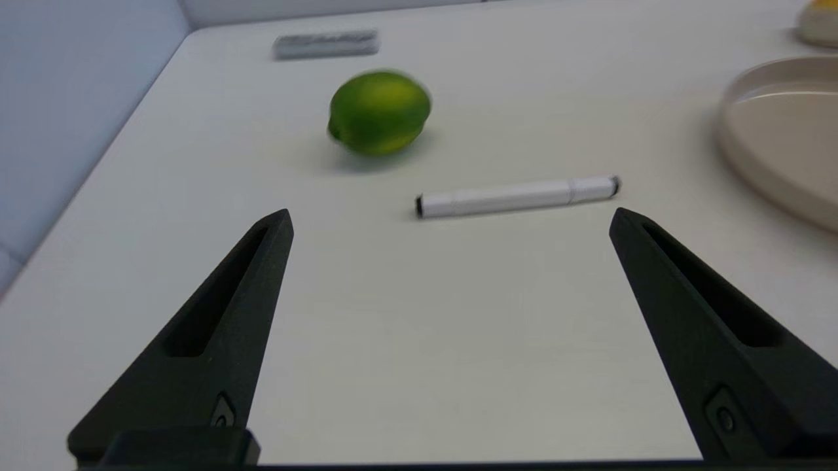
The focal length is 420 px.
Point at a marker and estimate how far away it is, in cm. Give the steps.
Position in the image: (557, 191)
Edge pixels: (415, 207), (619, 186)
Size in pixels = √((619 - 415)² + (207 - 186)²) = 205 px
Actual size ≈ 15.3 cm
Depth = focal length × actual size / size in pixels = 420 × 15.3 / 205 = 31.3 cm
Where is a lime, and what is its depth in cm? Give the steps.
Position in the image: (380, 106)
Edge pixels: (336, 91), (419, 133)
Size in pixels = √((419 - 336)² + (133 - 91)²) = 93 px
Actual size ≈ 7.4 cm
Depth = focal length × actual size / size in pixels = 420 × 7.4 / 93 = 33.4 cm
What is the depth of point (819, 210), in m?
0.272
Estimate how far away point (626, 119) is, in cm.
38.4
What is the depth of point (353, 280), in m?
0.285
